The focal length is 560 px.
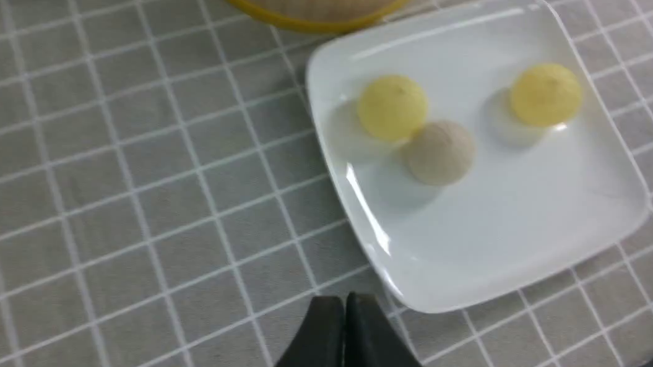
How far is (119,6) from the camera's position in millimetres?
463

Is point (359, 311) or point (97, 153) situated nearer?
point (359, 311)

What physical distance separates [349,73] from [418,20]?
0.084 meters

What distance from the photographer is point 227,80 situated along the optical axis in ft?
1.492

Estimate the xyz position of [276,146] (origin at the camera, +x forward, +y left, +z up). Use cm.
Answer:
(44.2, 3.9, 2.9)

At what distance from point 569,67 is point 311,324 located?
0.469 m

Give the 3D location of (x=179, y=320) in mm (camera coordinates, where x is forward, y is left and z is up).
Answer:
(383, 101, -94)

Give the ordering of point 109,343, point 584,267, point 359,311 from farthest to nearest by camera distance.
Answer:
point 584,267, point 109,343, point 359,311

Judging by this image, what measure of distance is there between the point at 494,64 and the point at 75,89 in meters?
0.349

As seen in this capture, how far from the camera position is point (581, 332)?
0.434m

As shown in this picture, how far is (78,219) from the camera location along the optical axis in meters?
0.396

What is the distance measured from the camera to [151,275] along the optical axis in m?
0.391

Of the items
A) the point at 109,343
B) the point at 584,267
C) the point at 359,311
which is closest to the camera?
the point at 359,311

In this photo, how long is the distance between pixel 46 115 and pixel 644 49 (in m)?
0.534

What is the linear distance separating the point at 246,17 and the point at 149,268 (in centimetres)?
22.6

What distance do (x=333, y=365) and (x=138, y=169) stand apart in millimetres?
360

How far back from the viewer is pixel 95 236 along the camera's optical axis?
39.4 cm

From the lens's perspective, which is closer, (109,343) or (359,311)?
(359,311)

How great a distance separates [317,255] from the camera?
416 mm

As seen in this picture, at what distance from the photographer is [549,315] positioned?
0.433 metres

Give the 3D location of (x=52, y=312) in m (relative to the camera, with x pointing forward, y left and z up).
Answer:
(0.371, 0.182, -0.086)

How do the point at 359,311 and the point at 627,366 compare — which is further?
the point at 627,366

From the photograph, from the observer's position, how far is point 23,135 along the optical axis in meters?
0.412
